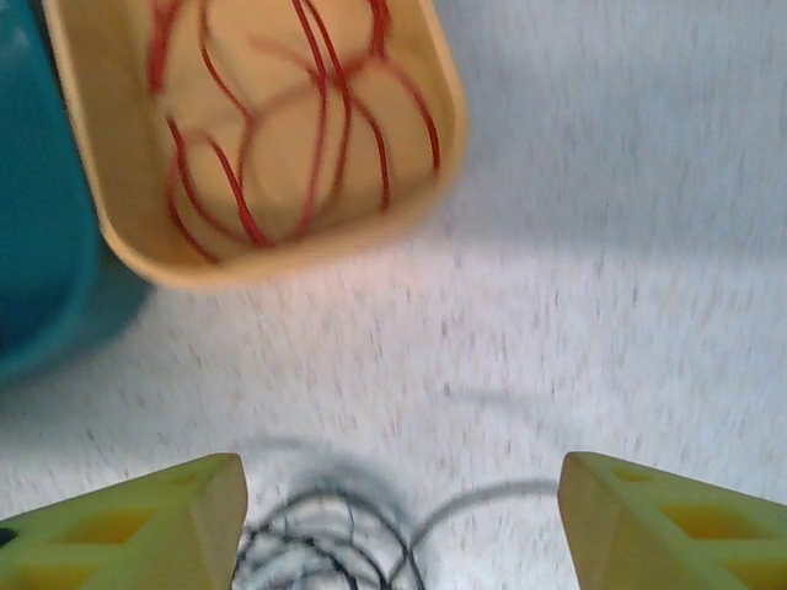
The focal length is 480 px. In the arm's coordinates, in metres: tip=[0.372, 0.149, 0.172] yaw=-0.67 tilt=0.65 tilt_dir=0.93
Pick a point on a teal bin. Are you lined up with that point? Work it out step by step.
Teal bin: pixel (51, 224)
Spot straight below the gripper: (410, 426)
Offset right in the picture ≈ -0.198 m
Offset up in the picture ≈ 0.110 m
Picture right, in the arm's axes = (cos(yaw), sin(yaw)) = (cos(-0.67), sin(-0.67)) = (0.784, -0.621)
Picture up, in the arm's axes = (-sin(yaw), cos(yaw)) = (0.621, 0.784)
Move = offset right · picture right + offset up · picture up = -0.198 · (0.784, -0.621) + 0.110 · (0.621, 0.784) = (-0.087, 0.209) m
Target = tip + move = (0.372, 0.149) + (-0.087, 0.209) = (0.285, 0.358) m
Distance to move = √((-0.087)² + 0.209²) = 0.226 m
Lined up (within 0.02 m)? 0.226 ≥ 0.02, so no
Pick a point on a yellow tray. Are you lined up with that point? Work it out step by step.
Yellow tray: pixel (127, 92)
Spot straight below the gripper: (410, 426)
Offset right in the picture ≈ -0.145 m
Offset up in the picture ≈ 0.172 m
Picture right, in the arm's axes = (cos(yaw), sin(yaw)) = (cos(-0.67), sin(-0.67)) = (0.784, -0.621)
Picture up, in the arm's axes = (-sin(yaw), cos(yaw)) = (0.621, 0.784)
Move = offset right · picture right + offset up · picture up = -0.145 · (0.784, -0.621) + 0.172 · (0.621, 0.784) = (-0.007, 0.225) m
Target = tip + move = (0.372, 0.149) + (-0.007, 0.225) = (0.365, 0.374) m
Distance to move = √((-0.007)² + 0.225²) = 0.225 m
Lined up (within 0.02 m)? 0.225 ≥ 0.02, so no
